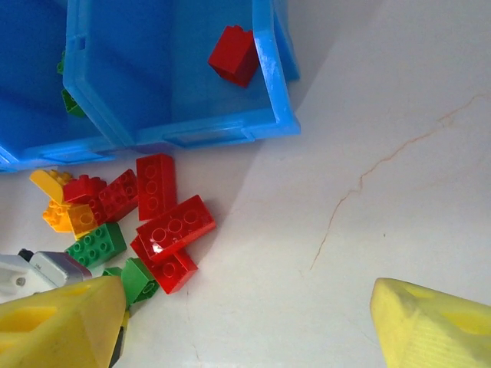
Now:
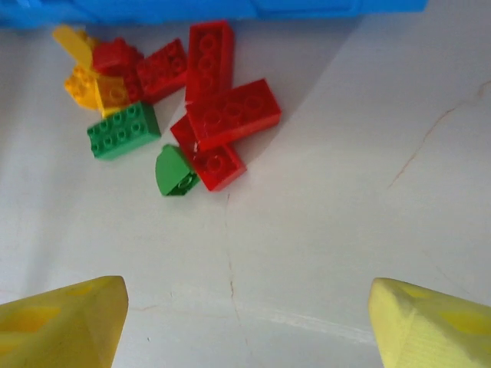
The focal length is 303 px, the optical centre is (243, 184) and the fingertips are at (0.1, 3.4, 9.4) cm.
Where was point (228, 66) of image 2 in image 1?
[169, 187]
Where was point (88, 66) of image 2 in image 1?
[60, 200]
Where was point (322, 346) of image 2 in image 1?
out of view
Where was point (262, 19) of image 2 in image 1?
[188, 149]
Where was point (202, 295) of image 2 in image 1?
out of view
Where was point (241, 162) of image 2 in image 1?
[191, 264]
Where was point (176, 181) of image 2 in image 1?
[139, 289]
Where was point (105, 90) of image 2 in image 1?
[76, 217]
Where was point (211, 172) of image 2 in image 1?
[167, 277]
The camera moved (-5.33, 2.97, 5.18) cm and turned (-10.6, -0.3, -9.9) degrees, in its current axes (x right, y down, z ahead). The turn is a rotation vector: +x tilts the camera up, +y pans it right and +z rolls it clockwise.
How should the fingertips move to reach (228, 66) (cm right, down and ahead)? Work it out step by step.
In image 1: (169, 187)
Lens distortion: small
Without the rotation = (169, 187) rotated by (10.6, 0.3, 9.9) degrees = (175, 118)
Shift in x = 175 - 228 = -53 px
Pixels from centre = 175 - 243 = -68 px
Depth = (focal length * move right - pixels from centre * move ahead) / shift = (303 * (-5.33) - (-68) * 5.18) / (-53) = (-1614.99 - (-352.24)) / (-53) = -1262.75 / (-53) = 23.8 cm
Right of the camera = (x - centre x) * depth / focal length = (228 - 243) * 23.8 / 303 = -1.2 cm
Down from the camera = (y - centre y) * depth / focal length = (66 - 184) * 23.8 / 303 = -9.3 cm
From the fingertips = (right, down, depth) - fingertips = (-1.2, -9.3, 23.8) - (0.1, 3.4, 9.4) = (-1.3, -12.7, 14.4) cm
Between the fingers? no
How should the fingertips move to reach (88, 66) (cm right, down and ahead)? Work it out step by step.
In image 1: (60, 200)
Lens distortion: small
Without the rotation = (60, 200) rotated by (10.6, 0.3, 9.9) degrees = (64, 112)
Shift in y = 112 - 66 = 46 px
Pixels from centre = 112 - 184 = -72 px
Depth = (focal length * move down - pixels from centre * move ahead) / shift = (303 * 2.97 - (-72) * 5.18) / 46 = (899.91 - (-372.96)) / 46 = 1272.87 / 46 = 27.7 cm
Right of the camera ≈ -14.5 cm
Down from the camera ≈ -10.9 cm
From the fingertips = (right, down, depth) - fingertips = (-14.5, -10.9, 27.7) - (0.1, 3.4, 9.4) = (-14.6, -14.3, 18.3) cm
Between the fingers? no
